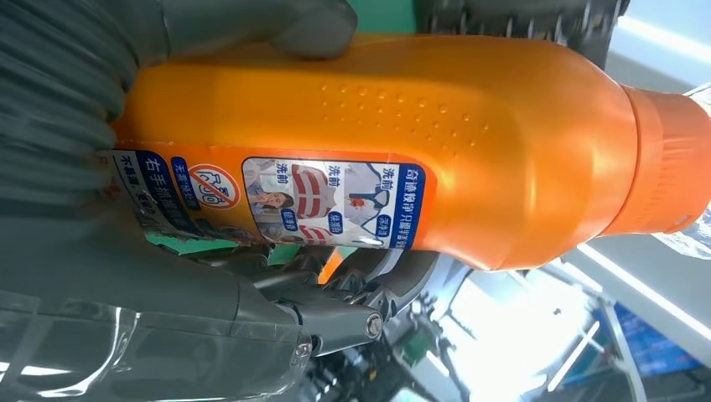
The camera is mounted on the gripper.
The distance between the lens and pixel (305, 116) is 99 millimeters.
